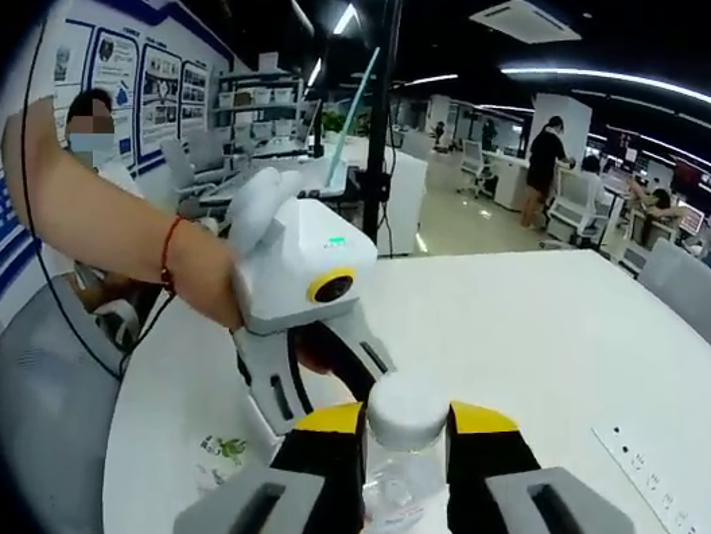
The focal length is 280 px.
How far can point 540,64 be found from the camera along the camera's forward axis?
3126 millimetres

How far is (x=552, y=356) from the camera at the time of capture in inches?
12.97

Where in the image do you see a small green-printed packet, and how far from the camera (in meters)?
(220, 455), 0.167 meters

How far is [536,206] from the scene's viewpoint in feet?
9.668

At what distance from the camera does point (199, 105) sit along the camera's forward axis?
9.651ft

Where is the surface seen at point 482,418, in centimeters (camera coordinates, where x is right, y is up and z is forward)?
(4.5, -5.6, 8.6)

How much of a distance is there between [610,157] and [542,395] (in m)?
3.702

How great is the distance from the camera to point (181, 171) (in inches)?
69.35

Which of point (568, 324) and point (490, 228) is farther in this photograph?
point (490, 228)

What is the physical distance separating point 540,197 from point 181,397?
145.03 inches

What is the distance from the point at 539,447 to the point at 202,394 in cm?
38.3

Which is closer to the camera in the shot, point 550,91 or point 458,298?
point 458,298

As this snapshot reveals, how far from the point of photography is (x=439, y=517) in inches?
6.54

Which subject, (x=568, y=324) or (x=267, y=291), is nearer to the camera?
(x=267, y=291)

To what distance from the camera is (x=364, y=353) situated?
184 millimetres

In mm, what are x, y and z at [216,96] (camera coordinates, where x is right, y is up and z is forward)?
(-2236, 2566, 3396)

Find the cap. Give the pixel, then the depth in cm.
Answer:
(405, 405), 9.7 cm

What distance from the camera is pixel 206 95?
3.065 m

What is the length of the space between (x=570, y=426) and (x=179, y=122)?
146.35 inches

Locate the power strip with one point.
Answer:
[641,482]
